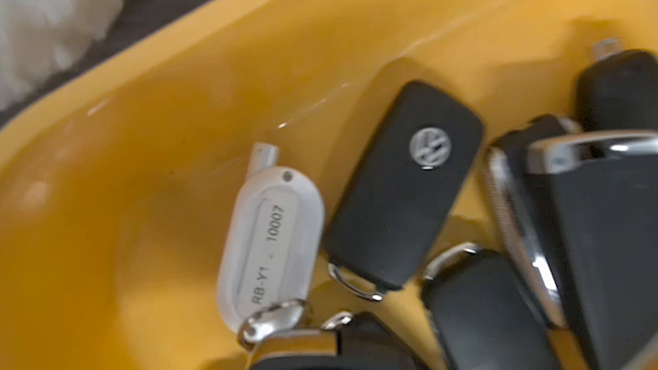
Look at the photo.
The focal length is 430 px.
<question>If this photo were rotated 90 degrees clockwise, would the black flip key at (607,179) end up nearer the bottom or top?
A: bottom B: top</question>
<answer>A</answer>
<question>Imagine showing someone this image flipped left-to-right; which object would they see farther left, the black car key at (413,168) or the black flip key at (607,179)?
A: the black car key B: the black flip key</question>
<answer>B</answer>
